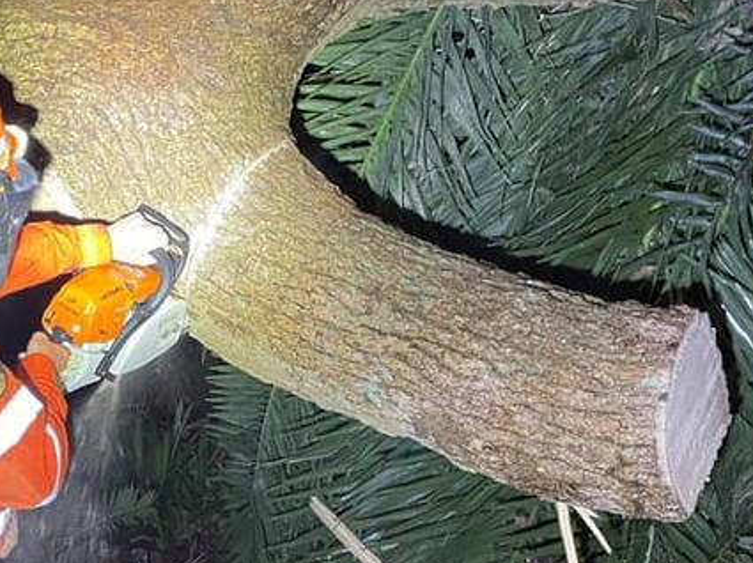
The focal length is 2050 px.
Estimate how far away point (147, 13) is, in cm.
384.8
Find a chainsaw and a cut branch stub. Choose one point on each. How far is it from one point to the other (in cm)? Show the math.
Chainsaw: pixel (119, 312), depth ≈ 347.6 cm
Cut branch stub: pixel (459, 353), depth ≈ 351.7 cm
Gap across the image ≈ 58.7 cm
Depth gap = 351.7 - 347.6 = 4.1 cm
Total distance = sqrt(gap across the image^2 + depth gap^2) = sqrt(58.7^2 + 4.1^2) = 58.8 cm
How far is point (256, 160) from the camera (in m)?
3.808
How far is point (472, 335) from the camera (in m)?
3.527
